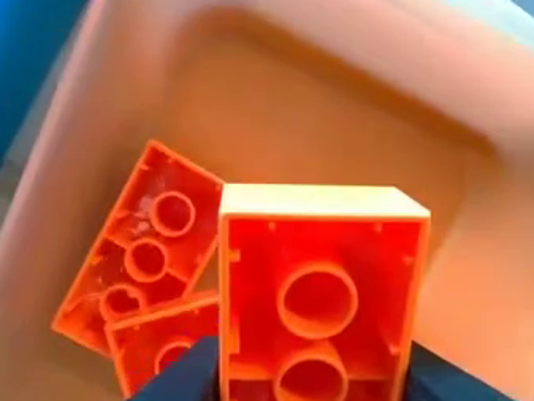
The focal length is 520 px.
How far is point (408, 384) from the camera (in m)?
0.084
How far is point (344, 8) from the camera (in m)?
0.133
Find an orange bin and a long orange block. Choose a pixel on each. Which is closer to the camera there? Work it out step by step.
Orange bin: pixel (396, 99), depth ≈ 16.4 cm
Long orange block: pixel (324, 243), depth ≈ 8.4 cm
Depths: 8.4 < 16.4
Answer: long orange block
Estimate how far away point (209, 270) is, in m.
0.170
